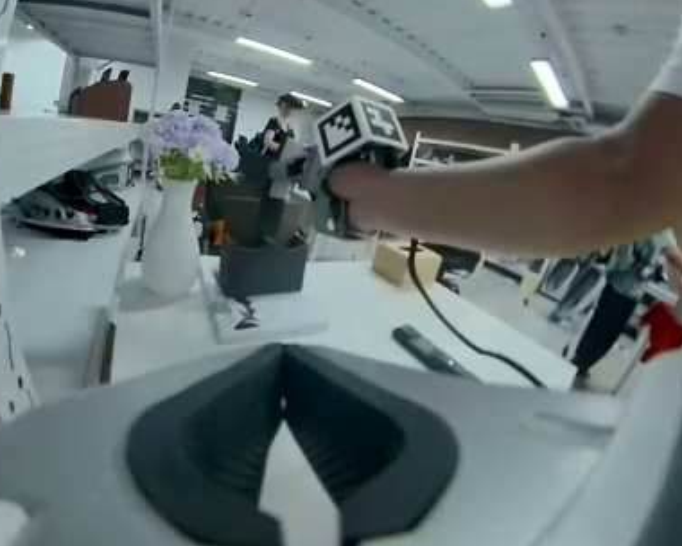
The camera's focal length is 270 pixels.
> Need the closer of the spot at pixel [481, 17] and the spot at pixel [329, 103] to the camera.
The spot at pixel [481, 17].
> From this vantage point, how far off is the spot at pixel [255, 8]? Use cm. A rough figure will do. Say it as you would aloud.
Two hundred twenty-nine centimetres.
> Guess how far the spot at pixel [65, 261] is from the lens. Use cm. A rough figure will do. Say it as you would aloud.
Forty-eight centimetres.
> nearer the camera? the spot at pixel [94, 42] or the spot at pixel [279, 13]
The spot at pixel [94, 42].
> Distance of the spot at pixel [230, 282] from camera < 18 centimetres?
No.
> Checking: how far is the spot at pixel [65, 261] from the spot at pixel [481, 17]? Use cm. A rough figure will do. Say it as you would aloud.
Three hundred sixty-nine centimetres.
